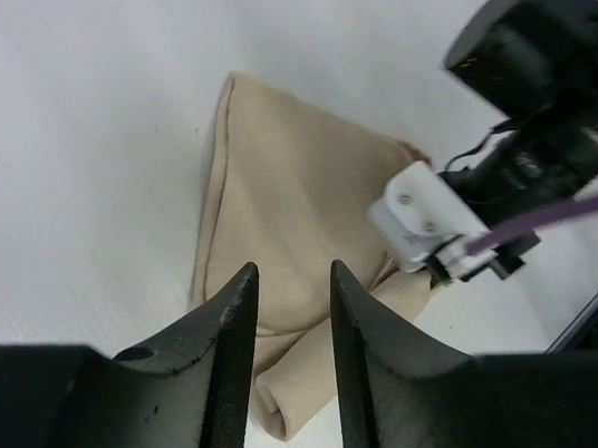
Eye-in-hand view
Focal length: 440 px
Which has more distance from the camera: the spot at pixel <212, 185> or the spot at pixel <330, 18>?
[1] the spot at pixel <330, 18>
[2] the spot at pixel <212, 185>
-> 1
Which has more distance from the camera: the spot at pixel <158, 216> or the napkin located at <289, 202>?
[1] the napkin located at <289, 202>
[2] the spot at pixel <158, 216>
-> 1
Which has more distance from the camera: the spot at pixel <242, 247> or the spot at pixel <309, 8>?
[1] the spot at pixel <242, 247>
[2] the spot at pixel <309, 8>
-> 2
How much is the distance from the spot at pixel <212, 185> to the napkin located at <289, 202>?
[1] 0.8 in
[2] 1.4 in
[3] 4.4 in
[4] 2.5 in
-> 4
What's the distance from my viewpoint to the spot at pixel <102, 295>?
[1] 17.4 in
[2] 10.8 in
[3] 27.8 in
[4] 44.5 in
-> 2
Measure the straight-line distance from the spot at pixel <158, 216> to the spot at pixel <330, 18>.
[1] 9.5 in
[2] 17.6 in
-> 1
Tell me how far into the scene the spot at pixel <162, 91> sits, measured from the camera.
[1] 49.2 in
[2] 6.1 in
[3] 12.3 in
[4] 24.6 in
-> 3
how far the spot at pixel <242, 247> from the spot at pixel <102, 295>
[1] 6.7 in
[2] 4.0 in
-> 2
